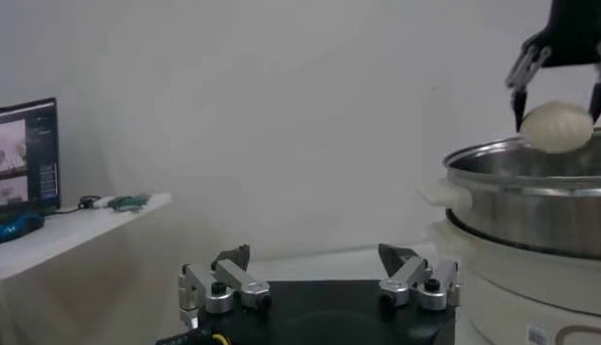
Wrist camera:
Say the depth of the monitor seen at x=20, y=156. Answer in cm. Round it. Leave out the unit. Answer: 70
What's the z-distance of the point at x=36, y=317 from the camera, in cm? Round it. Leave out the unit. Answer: 92
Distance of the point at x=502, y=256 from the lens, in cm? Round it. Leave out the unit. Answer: 33
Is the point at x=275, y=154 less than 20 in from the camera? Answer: No.
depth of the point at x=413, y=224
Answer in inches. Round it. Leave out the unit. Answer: 28
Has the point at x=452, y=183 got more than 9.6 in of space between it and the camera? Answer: Yes.
